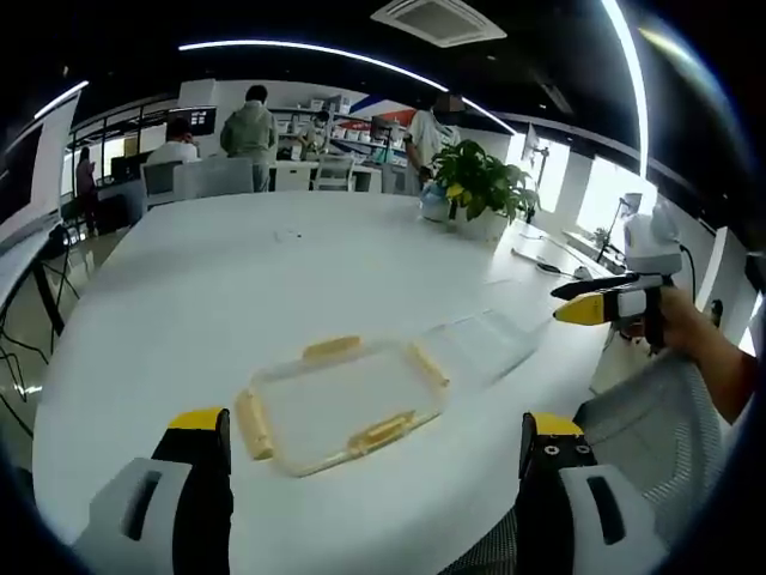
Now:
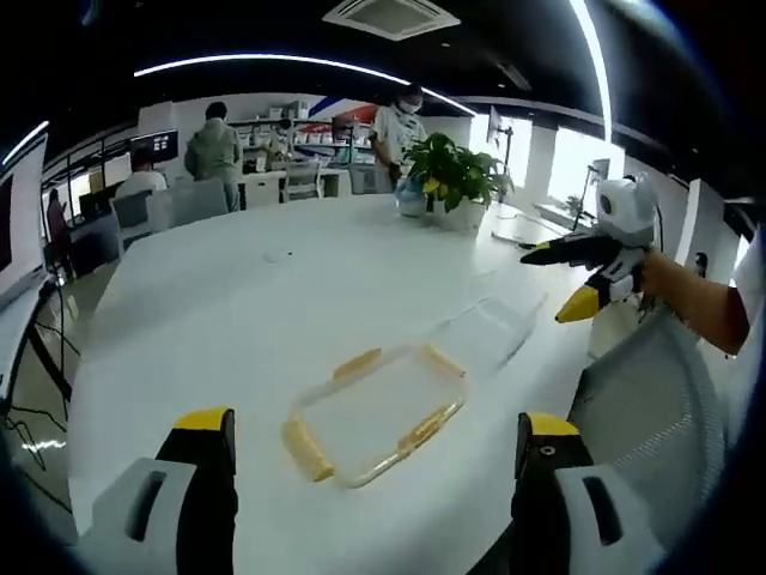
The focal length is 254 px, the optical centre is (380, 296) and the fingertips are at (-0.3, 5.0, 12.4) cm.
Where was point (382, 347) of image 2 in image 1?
[361, 337]
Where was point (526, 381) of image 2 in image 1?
[520, 399]
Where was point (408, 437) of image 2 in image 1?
[361, 436]
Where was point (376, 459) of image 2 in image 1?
[326, 452]
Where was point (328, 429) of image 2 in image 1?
[283, 410]
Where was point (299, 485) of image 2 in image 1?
[242, 462]
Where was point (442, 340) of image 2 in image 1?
[430, 343]
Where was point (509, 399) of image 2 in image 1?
[492, 418]
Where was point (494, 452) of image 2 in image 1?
[474, 471]
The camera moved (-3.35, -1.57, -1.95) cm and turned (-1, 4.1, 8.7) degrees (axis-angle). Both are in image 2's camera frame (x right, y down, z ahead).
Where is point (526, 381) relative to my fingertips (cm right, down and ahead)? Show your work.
In image 1: (520, 399)
Lens distortion: too large to triangulate
Depth: about 27.7 cm
Right of the camera: about 19.0 cm
Down from the camera: about 11.1 cm
From the fingertips = (right, down, depth) - fingertips = (19.0, 11.1, 27.7) - (-0.3, 5.0, 12.4) = (19.3, 6.1, 15.3) cm
Between the fingers? no
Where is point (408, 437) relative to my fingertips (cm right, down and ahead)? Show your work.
In image 1: (361, 436)
Lens distortion: too large to triangulate
Depth: about 19.2 cm
Right of the camera: about 2.4 cm
Down from the camera: about 12.1 cm
From the fingertips = (right, down, depth) - fingertips = (2.4, 12.1, 19.2) - (-0.3, 5.0, 12.4) = (2.7, 7.1, 6.8) cm
Between the fingers? no
